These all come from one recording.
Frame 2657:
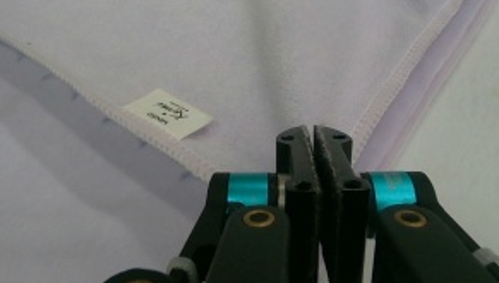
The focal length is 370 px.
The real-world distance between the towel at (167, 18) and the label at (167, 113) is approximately 7.5cm.
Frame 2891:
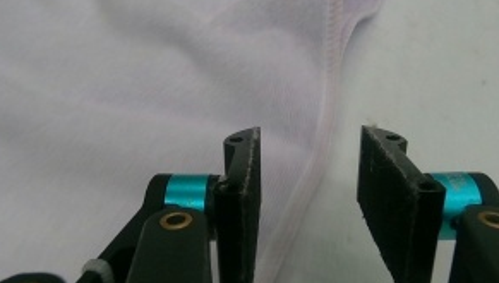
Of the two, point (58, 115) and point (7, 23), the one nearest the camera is point (58, 115).
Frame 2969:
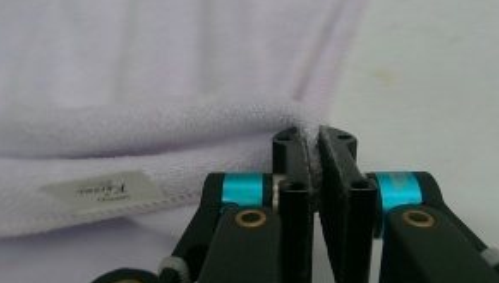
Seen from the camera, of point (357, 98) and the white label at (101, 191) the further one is point (357, 98).
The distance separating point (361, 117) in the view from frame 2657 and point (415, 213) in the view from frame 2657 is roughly 9.2cm.
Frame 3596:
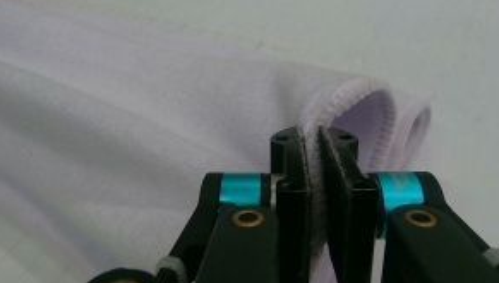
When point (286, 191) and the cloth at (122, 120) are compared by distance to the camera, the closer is point (286, 191).
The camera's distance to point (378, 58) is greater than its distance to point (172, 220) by 7.3cm.
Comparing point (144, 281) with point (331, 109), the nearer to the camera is point (144, 281).
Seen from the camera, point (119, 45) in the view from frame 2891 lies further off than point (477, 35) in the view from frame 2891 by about 3.9cm.
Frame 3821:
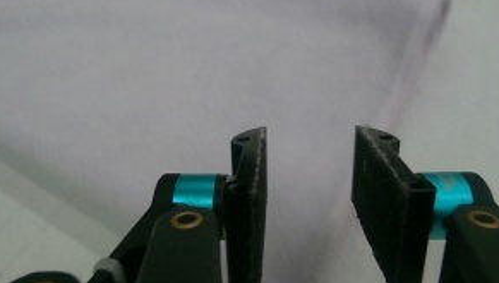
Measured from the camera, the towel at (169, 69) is 23.9cm away.
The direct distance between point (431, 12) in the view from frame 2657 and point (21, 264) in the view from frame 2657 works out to 21.7cm.
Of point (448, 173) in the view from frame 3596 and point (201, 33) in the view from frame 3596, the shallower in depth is point (448, 173) in the view from frame 3596.
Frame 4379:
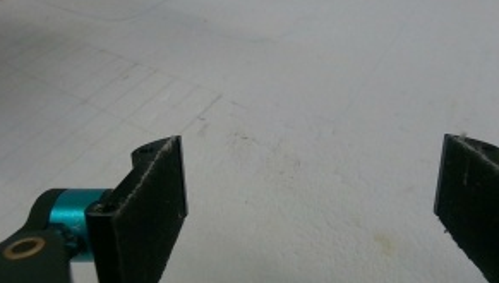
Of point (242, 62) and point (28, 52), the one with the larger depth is point (28, 52).
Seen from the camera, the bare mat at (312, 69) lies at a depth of 25.0cm.
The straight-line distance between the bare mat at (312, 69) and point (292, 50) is 2.7cm.
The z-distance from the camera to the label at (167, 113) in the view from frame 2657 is 16.9cm.
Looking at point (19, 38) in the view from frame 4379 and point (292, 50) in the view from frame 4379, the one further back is point (19, 38) in the view from frame 4379.
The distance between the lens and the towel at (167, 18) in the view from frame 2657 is 21.5cm.
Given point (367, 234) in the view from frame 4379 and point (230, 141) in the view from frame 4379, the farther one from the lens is point (230, 141) in the view from frame 4379.
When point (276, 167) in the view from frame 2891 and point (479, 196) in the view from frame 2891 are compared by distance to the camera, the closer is point (479, 196) in the view from frame 2891.
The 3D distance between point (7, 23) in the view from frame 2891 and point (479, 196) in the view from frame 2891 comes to 26.0cm.
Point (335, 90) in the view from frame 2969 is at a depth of 15.8cm.
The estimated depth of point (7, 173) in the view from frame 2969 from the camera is 13.6cm.
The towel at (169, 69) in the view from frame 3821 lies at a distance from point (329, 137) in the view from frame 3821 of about 11.5cm.
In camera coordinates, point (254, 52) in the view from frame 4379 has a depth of 27.2cm.
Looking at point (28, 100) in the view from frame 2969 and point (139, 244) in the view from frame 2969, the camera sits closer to point (139, 244) in the view from frame 2969.
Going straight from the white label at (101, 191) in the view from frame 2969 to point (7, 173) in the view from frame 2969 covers 3.9cm.
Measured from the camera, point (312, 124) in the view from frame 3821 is 19.0cm away.
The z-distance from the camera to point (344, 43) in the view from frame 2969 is 17.2cm.
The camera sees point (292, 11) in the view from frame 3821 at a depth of 25.5cm.
